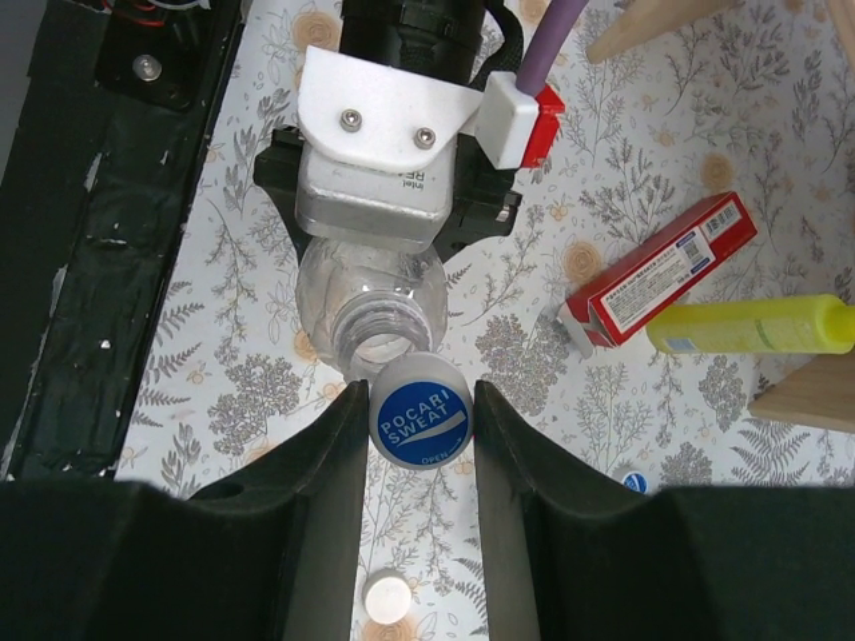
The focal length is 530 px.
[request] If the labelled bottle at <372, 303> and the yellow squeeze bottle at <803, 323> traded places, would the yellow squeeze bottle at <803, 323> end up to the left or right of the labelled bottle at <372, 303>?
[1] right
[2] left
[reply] 2
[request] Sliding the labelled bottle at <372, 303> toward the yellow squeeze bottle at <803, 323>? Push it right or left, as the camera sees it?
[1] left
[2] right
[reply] 2
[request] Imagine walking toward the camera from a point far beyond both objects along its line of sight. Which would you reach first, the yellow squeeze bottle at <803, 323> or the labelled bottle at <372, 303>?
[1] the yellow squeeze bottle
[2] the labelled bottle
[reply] 1
